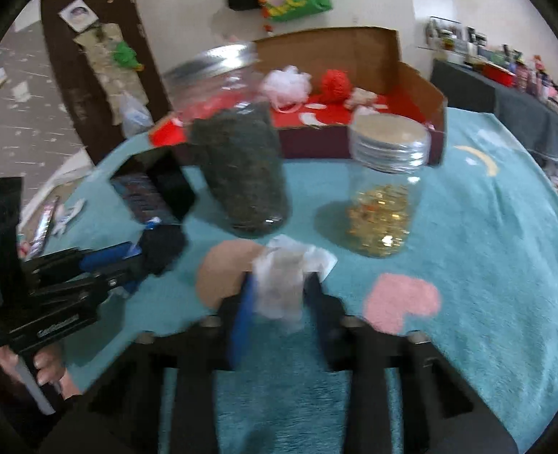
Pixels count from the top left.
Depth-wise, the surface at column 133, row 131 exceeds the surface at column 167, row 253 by 935mm.
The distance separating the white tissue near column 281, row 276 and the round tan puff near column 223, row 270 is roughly 38mm.
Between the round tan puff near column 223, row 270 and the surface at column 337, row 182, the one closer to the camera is the round tan puff near column 223, row 270.
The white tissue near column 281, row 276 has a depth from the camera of 123mm.
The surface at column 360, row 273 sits 126mm from the camera.
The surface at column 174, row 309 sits 133mm from the camera.
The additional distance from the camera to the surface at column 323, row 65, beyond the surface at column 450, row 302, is 235mm.
